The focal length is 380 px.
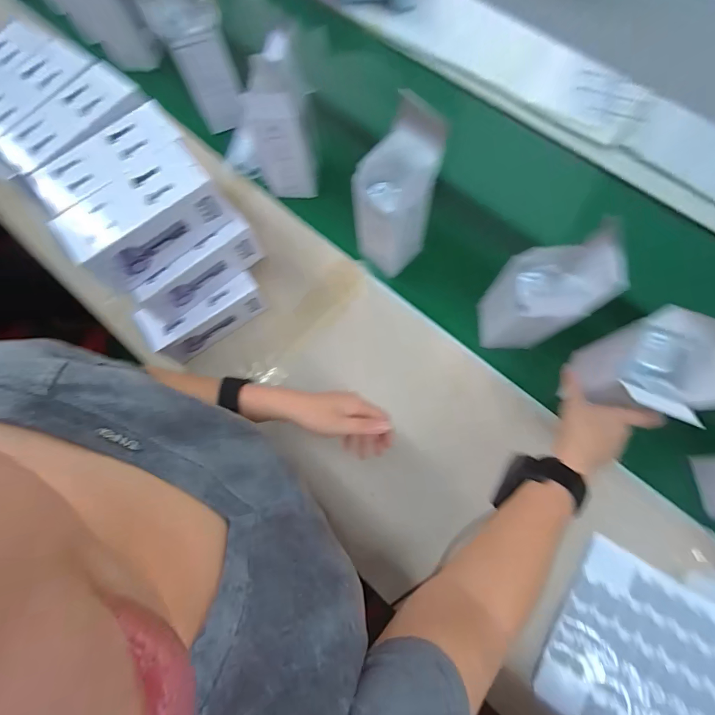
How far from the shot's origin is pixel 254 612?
197mm

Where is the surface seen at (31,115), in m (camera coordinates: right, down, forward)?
(-0.389, -0.288, 0.447)

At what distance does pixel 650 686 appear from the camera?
427 millimetres

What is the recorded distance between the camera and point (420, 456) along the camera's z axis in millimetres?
527

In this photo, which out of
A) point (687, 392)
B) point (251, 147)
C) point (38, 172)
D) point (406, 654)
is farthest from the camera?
point (251, 147)

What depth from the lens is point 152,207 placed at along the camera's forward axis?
40.1 centimetres

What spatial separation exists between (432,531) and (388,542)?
0.193ft

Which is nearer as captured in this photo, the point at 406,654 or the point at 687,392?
the point at 406,654

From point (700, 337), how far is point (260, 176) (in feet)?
2.125

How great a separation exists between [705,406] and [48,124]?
775 millimetres

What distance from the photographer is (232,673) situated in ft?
0.545

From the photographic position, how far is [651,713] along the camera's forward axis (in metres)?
0.416

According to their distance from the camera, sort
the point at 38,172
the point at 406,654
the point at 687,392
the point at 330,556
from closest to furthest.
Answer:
the point at 406,654 < the point at 330,556 < the point at 687,392 < the point at 38,172

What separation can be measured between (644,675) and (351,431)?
1.466ft

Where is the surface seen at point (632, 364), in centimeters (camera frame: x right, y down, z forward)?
(29.2, 0.7, 39.8)

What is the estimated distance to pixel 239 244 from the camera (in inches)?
19.29

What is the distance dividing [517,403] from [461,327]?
0.190 m

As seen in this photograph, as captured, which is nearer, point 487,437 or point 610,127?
point 487,437

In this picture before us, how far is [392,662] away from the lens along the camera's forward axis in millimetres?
221

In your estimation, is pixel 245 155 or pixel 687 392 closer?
pixel 687 392

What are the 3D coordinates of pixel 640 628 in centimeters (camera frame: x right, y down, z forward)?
(34.1, 32.5, 45.1)

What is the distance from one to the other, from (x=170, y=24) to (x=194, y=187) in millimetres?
355

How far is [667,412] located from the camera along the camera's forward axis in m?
0.366
